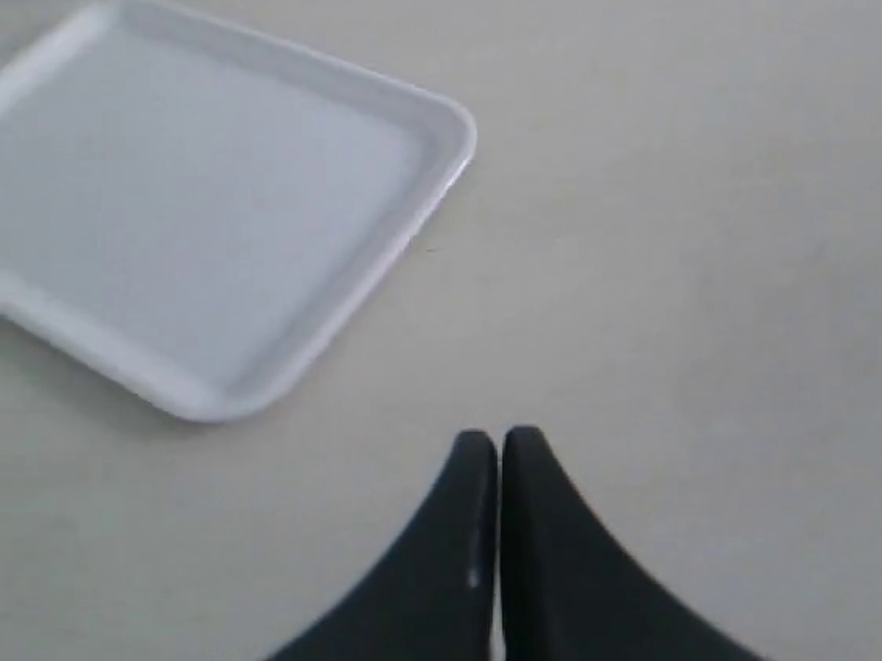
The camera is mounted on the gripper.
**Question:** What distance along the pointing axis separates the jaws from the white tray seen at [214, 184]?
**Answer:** Roughly 10.9 inches.

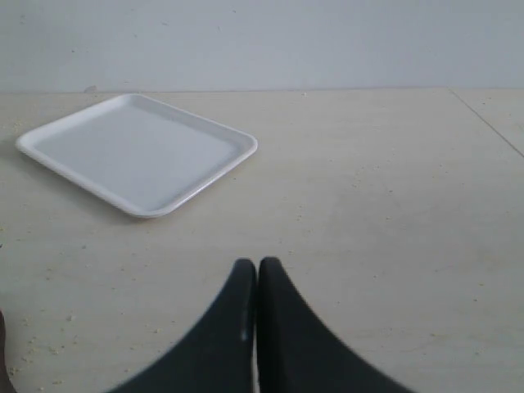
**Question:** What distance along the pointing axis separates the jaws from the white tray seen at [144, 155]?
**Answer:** Roughly 14.9 inches.

